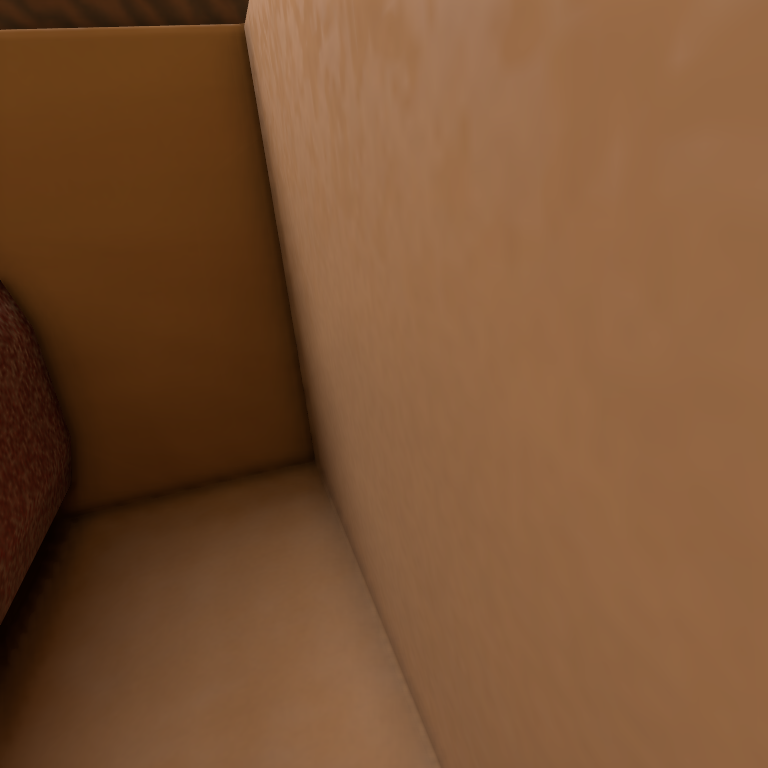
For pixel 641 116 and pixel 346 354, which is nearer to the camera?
pixel 641 116

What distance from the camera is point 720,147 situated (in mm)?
75

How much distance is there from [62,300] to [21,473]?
0.681 ft

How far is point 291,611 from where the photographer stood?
1.588 feet

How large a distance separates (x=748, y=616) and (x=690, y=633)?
0.054 ft

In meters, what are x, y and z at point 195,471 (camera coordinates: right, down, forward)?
(-0.254, 0.118, 0.708)

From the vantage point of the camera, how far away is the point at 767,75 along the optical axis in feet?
0.22

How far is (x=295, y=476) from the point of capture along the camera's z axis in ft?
2.35

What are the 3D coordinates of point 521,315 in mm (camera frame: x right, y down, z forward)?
(36, -18, 136)

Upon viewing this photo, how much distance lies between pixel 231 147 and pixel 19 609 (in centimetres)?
53.6

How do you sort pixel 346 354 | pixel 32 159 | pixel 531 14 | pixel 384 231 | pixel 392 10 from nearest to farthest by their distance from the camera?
1. pixel 531 14
2. pixel 392 10
3. pixel 384 231
4. pixel 346 354
5. pixel 32 159

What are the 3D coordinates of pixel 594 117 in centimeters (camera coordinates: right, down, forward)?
(3.9, -4.9, 9.7)

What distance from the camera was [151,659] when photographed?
1.471 ft

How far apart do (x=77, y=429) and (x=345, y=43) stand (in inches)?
23.06

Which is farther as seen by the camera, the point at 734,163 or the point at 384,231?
the point at 384,231

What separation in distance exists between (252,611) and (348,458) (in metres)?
0.18

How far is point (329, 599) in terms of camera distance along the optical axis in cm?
49.4

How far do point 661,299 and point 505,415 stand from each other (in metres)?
0.07

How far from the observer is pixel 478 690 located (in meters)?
0.23

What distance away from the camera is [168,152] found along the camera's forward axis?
0.58m

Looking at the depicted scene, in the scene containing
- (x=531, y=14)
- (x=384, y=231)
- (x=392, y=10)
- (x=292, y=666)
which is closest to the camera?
(x=531, y=14)

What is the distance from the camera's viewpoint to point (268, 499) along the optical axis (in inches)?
26.28

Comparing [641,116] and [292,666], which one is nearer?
[641,116]
